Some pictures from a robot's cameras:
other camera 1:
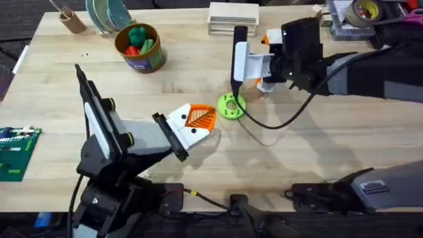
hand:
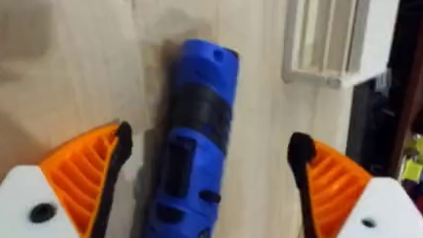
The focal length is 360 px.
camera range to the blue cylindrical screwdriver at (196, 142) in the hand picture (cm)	20
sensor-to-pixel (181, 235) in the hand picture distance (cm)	21
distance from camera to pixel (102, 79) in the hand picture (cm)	19
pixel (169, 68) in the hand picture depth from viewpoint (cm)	22
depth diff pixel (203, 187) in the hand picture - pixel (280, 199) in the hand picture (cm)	-17
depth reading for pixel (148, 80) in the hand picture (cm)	21
